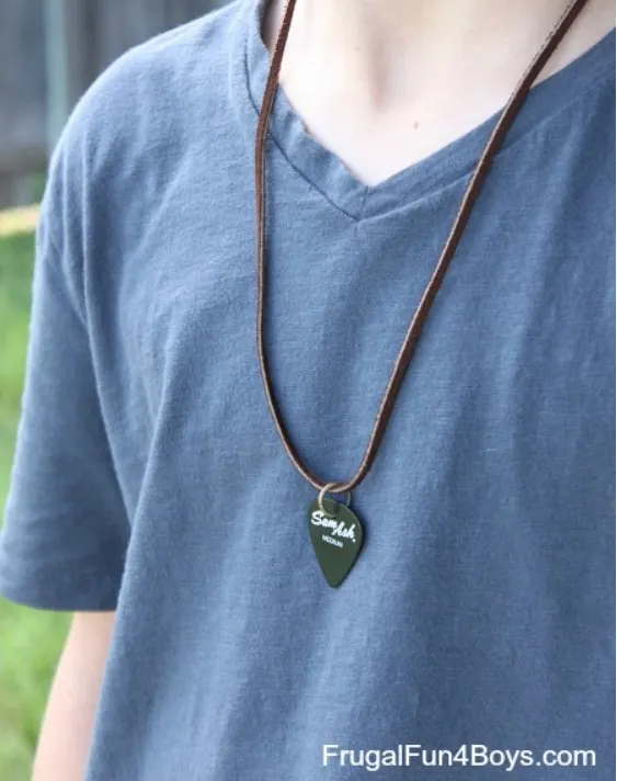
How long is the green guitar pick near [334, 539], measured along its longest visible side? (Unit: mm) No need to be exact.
29

